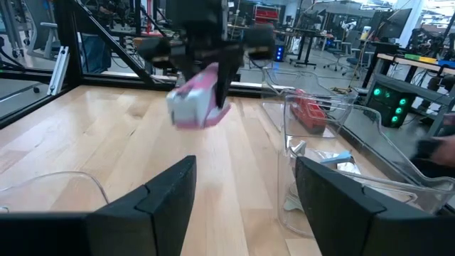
Which way should I jog the tool to line it up with the pink stapler, left or right?
Left!
The pink stapler is how far from the camera?
25 cm from the camera.
